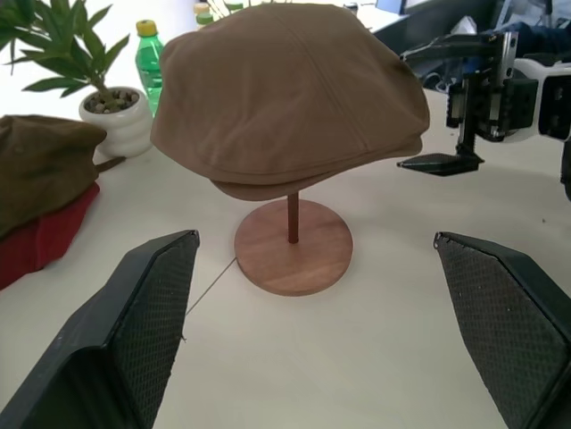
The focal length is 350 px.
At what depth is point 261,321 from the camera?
0.357 m

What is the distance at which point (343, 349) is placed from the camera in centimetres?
33.5

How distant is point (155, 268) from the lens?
0.240 ft

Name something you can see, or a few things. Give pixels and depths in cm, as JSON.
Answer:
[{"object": "thin pole", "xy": [293, 217], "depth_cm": 37.9}]

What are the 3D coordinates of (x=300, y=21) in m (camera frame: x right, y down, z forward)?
(0.010, -0.142, 0.253)

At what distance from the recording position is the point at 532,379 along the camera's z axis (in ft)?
0.210

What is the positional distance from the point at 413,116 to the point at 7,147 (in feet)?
1.372

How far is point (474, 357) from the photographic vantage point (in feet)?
0.276

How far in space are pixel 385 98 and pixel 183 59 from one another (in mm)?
145

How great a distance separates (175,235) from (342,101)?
17.2 centimetres

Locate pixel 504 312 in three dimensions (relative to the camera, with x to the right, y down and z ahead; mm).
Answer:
(45, 20, 72)

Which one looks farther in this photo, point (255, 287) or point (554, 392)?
point (255, 287)

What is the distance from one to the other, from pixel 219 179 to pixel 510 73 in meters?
0.236

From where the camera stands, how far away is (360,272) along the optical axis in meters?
0.396

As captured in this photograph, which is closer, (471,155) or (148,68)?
(471,155)

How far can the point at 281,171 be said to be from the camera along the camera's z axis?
222 mm

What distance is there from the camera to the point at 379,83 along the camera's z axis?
0.786 feet

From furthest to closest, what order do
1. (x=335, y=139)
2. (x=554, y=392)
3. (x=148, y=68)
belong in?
(x=148, y=68), (x=335, y=139), (x=554, y=392)
